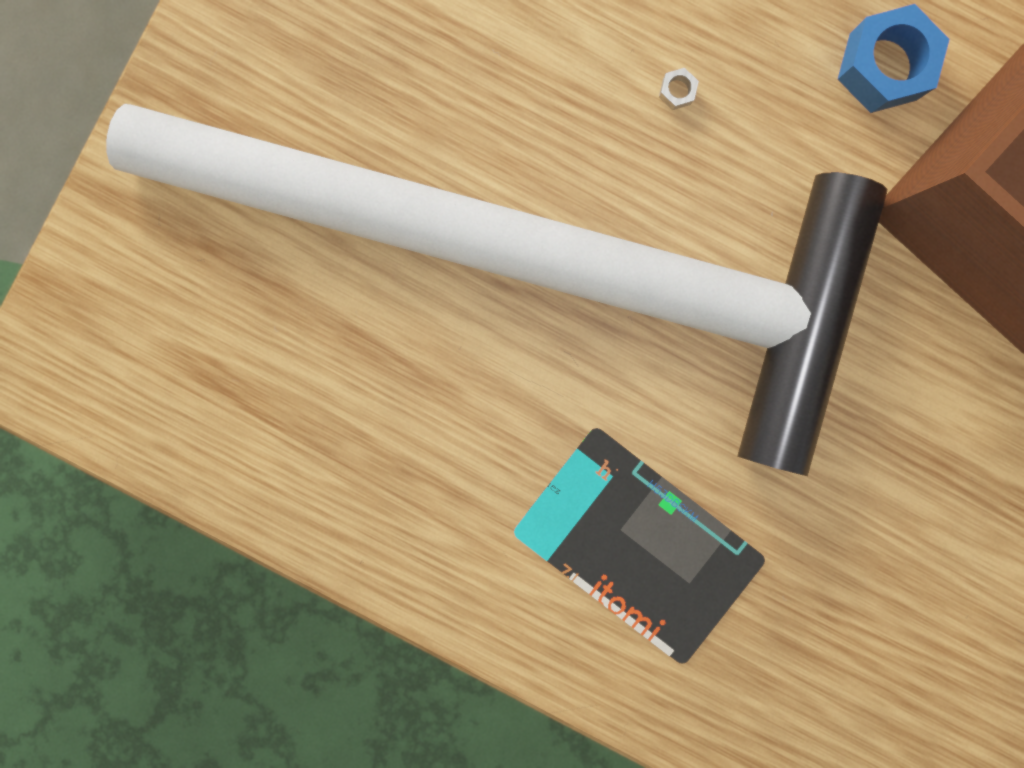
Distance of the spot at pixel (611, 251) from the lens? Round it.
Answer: Around 33cm.
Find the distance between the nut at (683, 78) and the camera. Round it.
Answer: Around 35cm.
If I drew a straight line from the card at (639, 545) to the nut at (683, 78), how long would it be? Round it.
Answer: Around 18cm.
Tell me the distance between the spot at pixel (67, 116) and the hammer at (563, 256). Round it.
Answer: Around 63cm.
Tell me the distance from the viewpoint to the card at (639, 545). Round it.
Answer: Around 36cm.
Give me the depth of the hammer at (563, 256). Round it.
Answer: Around 33cm.
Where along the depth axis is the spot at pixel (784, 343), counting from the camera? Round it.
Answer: Around 33cm.
